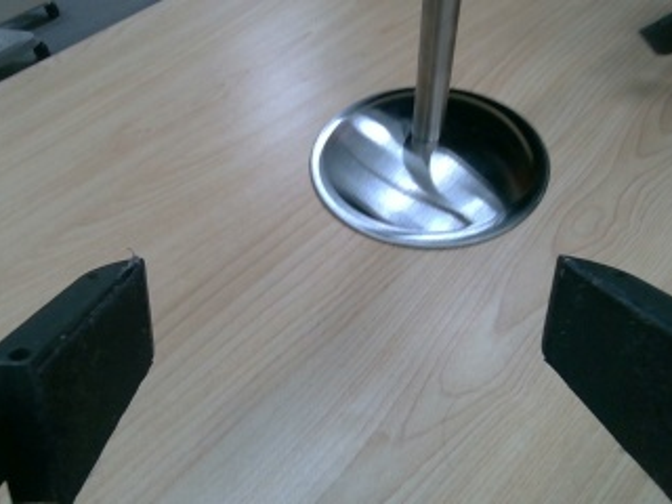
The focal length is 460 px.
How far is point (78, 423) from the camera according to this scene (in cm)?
6.7

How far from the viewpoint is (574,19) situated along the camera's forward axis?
381 mm

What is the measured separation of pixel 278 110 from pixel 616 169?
0.226 metres

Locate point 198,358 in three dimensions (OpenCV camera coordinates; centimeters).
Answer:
(-7.0, 5.4, 22.7)

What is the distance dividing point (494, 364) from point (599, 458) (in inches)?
2.05

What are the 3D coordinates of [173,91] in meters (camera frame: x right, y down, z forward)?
(-0.137, -0.135, 0.371)

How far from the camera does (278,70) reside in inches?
14.79

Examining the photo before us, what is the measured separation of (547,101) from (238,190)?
22.0 cm

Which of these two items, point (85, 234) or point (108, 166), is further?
point (108, 166)

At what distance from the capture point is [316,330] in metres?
0.233

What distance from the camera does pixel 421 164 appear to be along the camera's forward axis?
29.1 cm

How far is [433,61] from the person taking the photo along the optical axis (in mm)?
240

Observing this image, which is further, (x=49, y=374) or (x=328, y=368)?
(x=328, y=368)

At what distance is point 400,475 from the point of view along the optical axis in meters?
0.191

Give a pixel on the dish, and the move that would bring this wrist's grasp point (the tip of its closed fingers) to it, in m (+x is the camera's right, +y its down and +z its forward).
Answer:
[429,166], offset (0.057, -0.061, 0.176)

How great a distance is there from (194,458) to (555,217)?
0.227m

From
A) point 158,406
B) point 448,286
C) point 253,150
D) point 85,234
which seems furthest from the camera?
point 253,150

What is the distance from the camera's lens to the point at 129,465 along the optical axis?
0.651 ft
